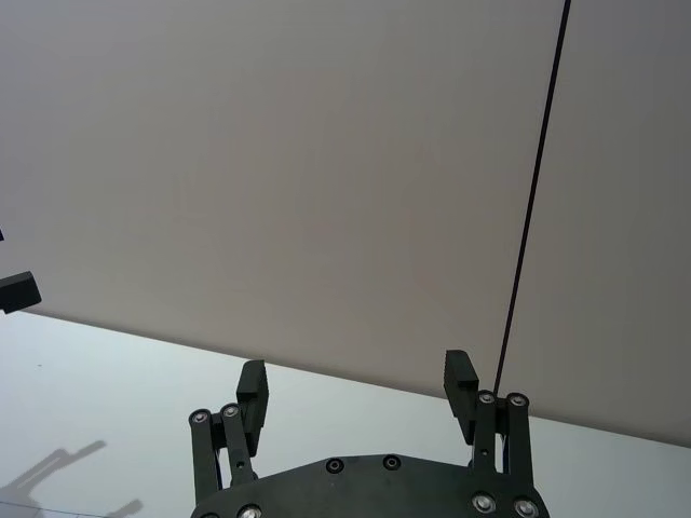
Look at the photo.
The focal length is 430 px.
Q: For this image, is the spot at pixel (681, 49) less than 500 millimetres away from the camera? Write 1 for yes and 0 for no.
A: 1
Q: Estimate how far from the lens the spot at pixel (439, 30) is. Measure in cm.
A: 32.9
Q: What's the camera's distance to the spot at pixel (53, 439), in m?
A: 0.387
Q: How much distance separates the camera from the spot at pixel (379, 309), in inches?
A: 17.2
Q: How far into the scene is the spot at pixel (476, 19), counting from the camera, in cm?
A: 31.9
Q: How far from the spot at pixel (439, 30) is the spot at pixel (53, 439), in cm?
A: 48.9
